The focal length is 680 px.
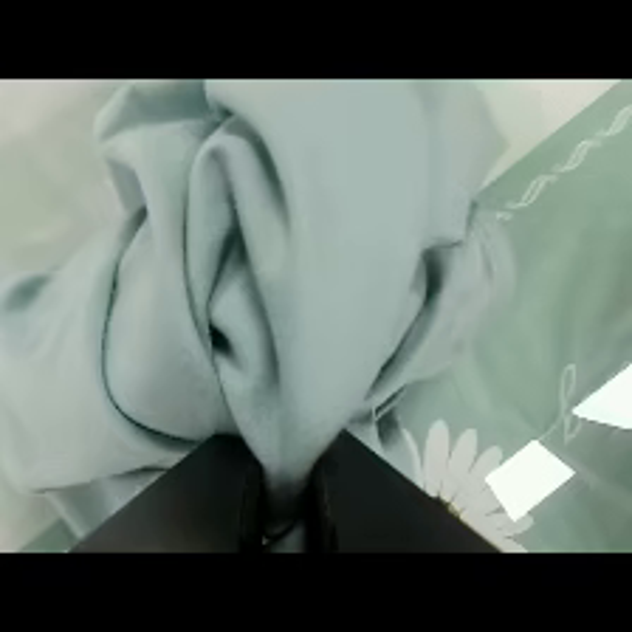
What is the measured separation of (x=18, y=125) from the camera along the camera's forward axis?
0.308 meters

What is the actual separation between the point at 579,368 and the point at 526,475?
0.220ft

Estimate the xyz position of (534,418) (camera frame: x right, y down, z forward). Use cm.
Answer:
(13.3, 5.1, 37.6)

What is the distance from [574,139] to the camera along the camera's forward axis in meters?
0.369

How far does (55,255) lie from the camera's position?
308mm

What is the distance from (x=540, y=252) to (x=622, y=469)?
0.449 feet

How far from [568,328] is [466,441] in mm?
85

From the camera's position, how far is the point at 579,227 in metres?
0.373

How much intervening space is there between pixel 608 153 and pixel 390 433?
0.195 meters

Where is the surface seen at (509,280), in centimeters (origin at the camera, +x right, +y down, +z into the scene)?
(11.6, -2.5, 36.5)

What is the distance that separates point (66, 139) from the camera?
12.13 inches

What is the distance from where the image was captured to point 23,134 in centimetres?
30.8

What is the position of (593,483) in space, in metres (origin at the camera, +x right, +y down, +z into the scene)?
(0.171, 0.090, 0.388)

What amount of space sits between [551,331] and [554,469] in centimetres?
7.8

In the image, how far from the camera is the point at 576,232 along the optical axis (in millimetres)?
373

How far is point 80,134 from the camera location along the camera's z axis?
1.009ft

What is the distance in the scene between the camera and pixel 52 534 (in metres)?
0.320
